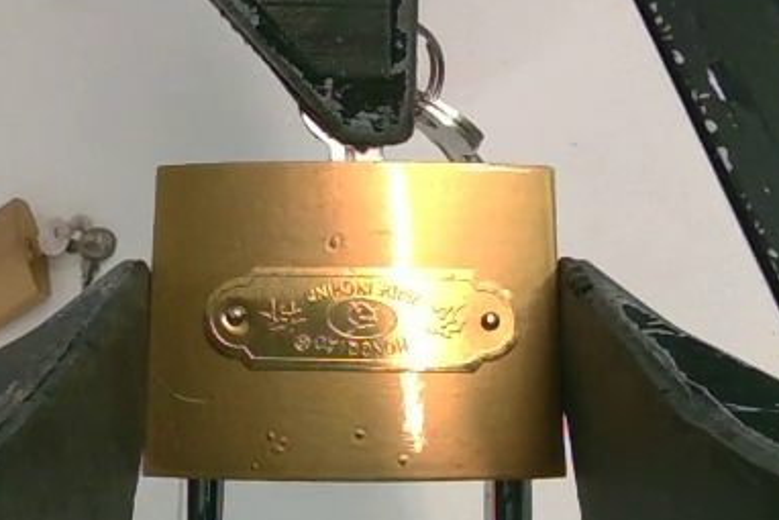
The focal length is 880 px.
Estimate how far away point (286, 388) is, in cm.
13.5
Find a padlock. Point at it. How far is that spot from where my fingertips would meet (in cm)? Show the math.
Where the fingertips would meet: at (360, 283), depth ~ 14.9 cm
Padlock: at (355, 276), depth ~ 13.8 cm
Ahead = object depth - fingertip depth = 13.8 - 14.9 = -1.1 cm
Right of the fingertips ~ -0.1 cm
Down from the fingertips ~ -0.2 cm
Distance = sqrt(ahead**2 + right**2 + down**2) = sqrt((-1.1)**2 + (-0.1)**2 + (-0.2)**2) = 1.1 cm
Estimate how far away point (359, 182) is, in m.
0.14
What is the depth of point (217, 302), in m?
0.14
